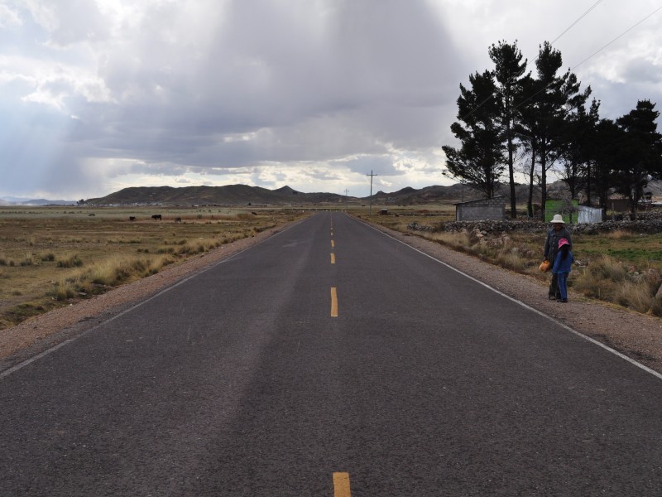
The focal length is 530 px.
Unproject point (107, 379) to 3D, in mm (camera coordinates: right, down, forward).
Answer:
(-2523, 1478, 5957)

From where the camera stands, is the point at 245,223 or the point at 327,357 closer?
the point at 327,357

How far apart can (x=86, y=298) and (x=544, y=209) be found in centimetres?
4242

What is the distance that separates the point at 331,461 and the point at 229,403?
5.08 ft

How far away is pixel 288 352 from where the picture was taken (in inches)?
276

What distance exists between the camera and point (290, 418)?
4.79 m

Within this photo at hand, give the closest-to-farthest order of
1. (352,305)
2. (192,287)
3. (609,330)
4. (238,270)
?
(609,330) → (352,305) → (192,287) → (238,270)

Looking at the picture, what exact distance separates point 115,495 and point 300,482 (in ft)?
4.05

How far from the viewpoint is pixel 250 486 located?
3609 millimetres

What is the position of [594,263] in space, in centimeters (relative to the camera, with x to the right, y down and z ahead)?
(841, 49, 1688)

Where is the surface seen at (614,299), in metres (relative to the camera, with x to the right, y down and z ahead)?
(6.55, 1.18, 12.21)

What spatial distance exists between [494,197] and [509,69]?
37.0 ft

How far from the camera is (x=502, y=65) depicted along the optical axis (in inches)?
1854

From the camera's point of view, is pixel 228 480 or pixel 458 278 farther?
pixel 458 278

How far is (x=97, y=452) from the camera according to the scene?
414 centimetres

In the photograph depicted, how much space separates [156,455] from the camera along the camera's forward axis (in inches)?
160

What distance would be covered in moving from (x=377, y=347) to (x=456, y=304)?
3.94 m

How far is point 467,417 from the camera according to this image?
481cm

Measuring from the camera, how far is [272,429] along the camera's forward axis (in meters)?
4.54

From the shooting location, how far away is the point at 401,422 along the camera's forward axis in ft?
15.4

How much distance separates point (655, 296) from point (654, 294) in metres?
0.71

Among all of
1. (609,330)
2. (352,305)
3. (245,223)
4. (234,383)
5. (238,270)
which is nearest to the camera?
(234,383)

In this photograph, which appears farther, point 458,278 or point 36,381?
point 458,278
